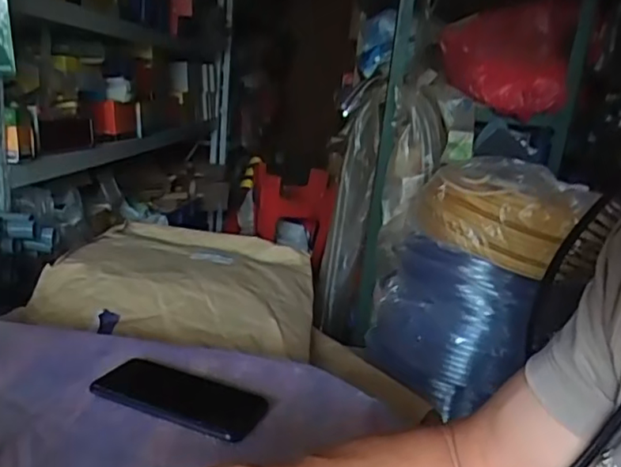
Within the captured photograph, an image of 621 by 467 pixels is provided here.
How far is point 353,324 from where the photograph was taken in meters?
1.40

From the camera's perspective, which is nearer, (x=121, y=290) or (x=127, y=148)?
(x=121, y=290)

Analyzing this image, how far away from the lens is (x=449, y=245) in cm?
102.2

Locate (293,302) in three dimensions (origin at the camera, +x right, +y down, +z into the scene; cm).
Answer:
(-3.3, 13.9, 118.4)

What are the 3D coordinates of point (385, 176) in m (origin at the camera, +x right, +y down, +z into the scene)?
(0.160, -0.122, 1.300)

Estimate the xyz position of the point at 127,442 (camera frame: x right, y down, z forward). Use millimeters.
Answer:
(-155, 177, 490)

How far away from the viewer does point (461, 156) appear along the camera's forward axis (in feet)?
3.90

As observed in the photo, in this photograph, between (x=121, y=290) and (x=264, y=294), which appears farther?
(x=264, y=294)

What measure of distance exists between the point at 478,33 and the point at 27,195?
1.00m

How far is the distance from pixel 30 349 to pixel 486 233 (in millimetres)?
683

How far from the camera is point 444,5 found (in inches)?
48.11

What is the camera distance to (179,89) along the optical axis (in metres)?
2.49

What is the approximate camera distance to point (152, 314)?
967mm

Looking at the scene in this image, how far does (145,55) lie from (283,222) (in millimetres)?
1162

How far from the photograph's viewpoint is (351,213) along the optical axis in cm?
140.8

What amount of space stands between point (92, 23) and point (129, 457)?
1143 millimetres

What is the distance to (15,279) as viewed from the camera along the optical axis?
1.04m

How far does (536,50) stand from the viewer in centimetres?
126.5

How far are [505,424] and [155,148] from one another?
1972mm

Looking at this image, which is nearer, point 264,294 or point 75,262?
point 75,262

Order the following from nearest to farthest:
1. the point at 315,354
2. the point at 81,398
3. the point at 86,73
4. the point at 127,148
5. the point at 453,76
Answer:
the point at 81,398
the point at 315,354
the point at 453,76
the point at 86,73
the point at 127,148

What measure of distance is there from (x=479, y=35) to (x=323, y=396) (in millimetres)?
951

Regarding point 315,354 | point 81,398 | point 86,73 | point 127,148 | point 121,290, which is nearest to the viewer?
point 81,398
